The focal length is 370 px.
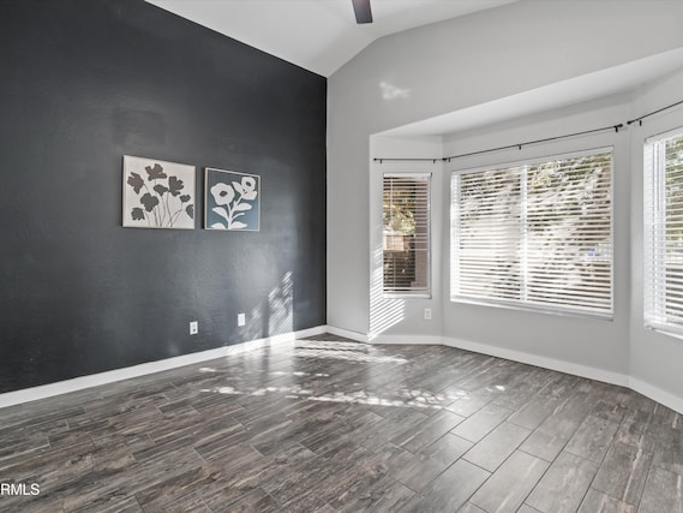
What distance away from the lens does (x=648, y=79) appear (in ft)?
9.73

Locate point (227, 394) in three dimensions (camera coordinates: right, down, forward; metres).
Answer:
(-0.94, 1.14, 3.02)

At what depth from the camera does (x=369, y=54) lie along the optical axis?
4.53m

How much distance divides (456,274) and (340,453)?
2.79 m

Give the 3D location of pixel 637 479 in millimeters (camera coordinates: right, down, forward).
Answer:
(1579, 1190, 1970)

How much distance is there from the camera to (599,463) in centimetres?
211

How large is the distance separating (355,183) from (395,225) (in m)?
0.75

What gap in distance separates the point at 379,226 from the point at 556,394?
2518 mm

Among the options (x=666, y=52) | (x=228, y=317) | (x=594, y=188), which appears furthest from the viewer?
(x=228, y=317)

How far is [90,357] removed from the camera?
3124mm

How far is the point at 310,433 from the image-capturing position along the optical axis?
242 centimetres

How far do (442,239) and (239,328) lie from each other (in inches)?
103

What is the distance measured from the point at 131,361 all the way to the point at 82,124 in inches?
83.5

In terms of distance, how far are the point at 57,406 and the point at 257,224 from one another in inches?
97.8

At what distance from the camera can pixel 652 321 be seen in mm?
3028

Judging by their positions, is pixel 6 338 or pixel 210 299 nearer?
pixel 6 338

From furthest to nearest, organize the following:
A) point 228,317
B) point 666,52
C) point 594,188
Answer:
point 228,317, point 594,188, point 666,52

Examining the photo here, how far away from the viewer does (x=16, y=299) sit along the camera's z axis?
2.78m

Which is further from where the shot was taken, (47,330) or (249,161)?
(249,161)

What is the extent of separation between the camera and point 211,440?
7.65ft

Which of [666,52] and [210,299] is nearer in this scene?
[666,52]

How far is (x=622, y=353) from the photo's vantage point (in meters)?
3.25

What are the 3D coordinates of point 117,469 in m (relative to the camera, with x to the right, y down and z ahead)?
(-1.25, 1.18, 2.02)
